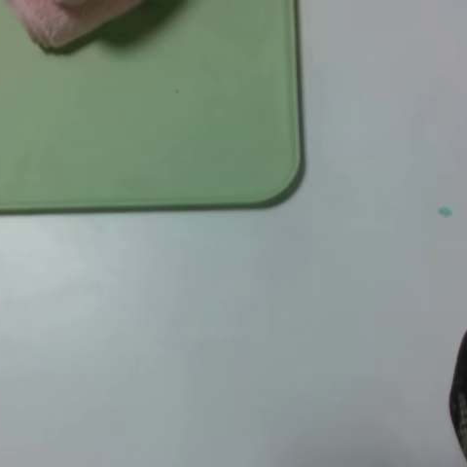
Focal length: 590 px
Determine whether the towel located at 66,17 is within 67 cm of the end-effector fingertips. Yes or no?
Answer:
Yes.
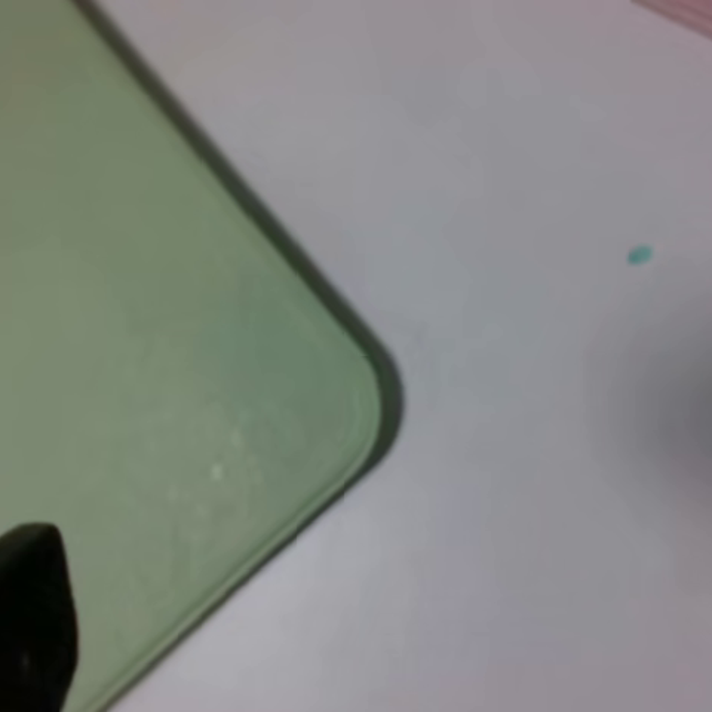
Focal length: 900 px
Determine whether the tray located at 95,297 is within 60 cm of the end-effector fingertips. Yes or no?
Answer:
Yes.
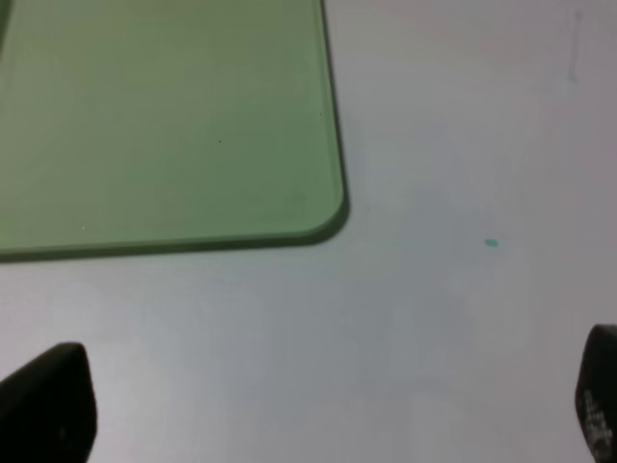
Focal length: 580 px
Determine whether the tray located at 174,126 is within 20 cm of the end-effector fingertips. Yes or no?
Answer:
No.
